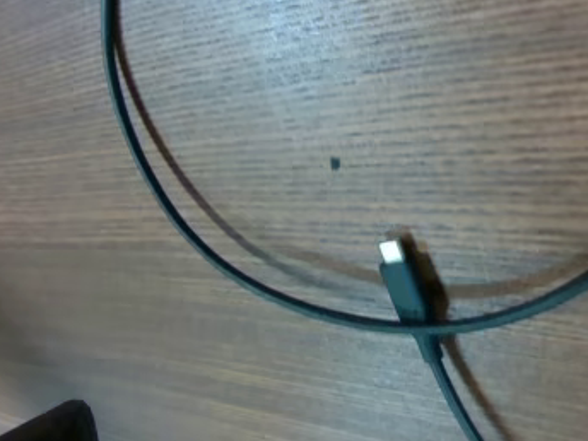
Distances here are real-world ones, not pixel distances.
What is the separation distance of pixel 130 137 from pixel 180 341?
3.70 inches

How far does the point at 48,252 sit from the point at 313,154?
0.167 metres

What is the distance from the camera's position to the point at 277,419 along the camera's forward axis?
235 millimetres

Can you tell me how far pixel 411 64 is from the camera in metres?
0.141

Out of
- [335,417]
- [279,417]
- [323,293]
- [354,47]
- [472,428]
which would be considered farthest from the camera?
[279,417]

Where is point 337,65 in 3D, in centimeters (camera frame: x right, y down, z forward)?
(1.2, -4.3, 15.3)

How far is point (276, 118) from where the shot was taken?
0.565 feet

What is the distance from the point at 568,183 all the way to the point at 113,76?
0.151m

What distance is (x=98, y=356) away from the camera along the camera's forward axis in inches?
11.68

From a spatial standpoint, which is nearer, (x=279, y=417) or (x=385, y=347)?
(x=385, y=347)

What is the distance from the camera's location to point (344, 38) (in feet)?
0.488

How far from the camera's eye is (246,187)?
0.625 feet

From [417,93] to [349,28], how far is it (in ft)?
0.083

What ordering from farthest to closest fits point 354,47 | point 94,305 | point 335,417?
point 94,305, point 335,417, point 354,47

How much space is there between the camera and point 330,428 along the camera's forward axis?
21.8 cm

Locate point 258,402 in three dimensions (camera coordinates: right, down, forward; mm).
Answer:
(-14, 77, 237)

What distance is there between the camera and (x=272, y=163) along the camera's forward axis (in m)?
0.180

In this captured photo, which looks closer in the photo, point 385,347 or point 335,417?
point 385,347

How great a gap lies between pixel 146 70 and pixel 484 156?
11.8 cm

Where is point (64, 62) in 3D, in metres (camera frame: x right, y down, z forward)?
(-0.083, -0.058, 0.217)

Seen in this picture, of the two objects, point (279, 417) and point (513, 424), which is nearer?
point (513, 424)

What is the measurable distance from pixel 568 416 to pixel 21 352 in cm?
30.5

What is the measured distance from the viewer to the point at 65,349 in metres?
0.312
